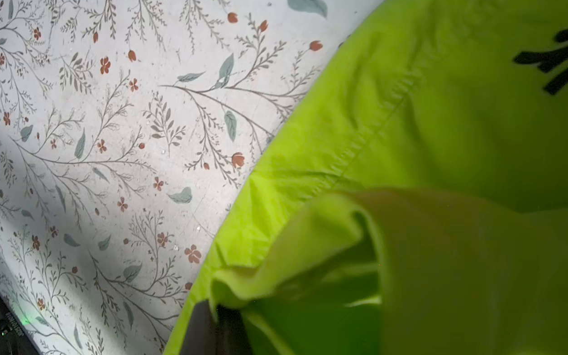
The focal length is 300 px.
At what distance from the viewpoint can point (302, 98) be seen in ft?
0.723

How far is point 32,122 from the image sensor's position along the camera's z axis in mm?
328

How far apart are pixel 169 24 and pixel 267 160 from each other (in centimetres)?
14.5

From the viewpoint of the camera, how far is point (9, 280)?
1.286 ft

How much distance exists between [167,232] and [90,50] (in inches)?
7.80

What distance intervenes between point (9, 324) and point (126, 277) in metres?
0.272

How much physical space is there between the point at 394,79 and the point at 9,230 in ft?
1.665

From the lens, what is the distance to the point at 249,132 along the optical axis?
0.777 ft

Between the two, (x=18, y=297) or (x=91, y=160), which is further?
(x=18, y=297)

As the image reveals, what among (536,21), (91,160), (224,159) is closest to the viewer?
(536,21)

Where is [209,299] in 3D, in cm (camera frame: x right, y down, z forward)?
(-2.2, 3.2, 8.7)

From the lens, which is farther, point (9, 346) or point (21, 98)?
point (9, 346)

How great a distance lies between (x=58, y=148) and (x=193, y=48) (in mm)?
220

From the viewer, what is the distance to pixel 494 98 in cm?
17.3

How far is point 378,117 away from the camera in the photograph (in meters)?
0.190

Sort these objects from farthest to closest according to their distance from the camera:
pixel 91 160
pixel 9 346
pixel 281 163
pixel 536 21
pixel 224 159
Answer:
pixel 9 346 > pixel 91 160 > pixel 224 159 > pixel 281 163 > pixel 536 21

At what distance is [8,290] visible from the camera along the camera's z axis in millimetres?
395

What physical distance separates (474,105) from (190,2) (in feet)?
0.688

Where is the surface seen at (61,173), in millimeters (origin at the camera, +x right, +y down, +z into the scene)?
(-266, -3, 320)

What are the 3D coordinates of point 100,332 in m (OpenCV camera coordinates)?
(-0.211, 0.166, 0.331)

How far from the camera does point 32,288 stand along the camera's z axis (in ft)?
1.220

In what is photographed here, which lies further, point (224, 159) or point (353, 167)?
point (224, 159)

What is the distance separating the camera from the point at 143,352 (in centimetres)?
30.9
